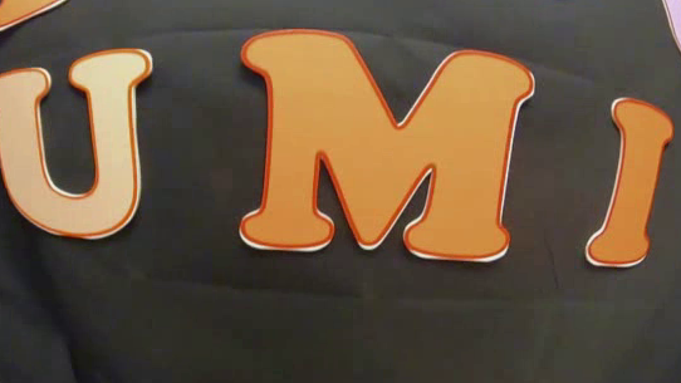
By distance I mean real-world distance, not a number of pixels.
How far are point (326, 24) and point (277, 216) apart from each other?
28.0cm

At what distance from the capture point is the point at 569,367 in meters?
0.566

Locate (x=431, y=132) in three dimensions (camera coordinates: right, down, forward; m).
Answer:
(0.112, -0.084, 0.479)

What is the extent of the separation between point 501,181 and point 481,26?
0.745 feet

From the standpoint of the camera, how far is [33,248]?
0.539m

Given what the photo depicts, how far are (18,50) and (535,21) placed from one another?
29.41 inches

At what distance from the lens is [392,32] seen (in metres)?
0.458

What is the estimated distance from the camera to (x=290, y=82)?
0.463 meters

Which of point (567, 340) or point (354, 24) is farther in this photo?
point (567, 340)

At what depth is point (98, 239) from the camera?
51.4 centimetres

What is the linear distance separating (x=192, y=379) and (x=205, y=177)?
1.252 ft

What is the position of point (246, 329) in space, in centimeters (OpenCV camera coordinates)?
(-13.1, 22.3, 52.9)

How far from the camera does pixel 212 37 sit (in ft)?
1.487

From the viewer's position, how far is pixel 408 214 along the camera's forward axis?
50.1cm

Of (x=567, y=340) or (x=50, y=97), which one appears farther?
(x=567, y=340)

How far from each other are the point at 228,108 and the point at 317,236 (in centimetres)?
21.3

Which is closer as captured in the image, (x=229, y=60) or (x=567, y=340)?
(x=229, y=60)

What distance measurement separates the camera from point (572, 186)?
1.649 feet

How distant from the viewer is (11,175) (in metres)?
0.489

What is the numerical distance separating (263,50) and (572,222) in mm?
483

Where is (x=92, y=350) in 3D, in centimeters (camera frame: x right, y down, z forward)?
(-44.5, 31.7, 56.9)
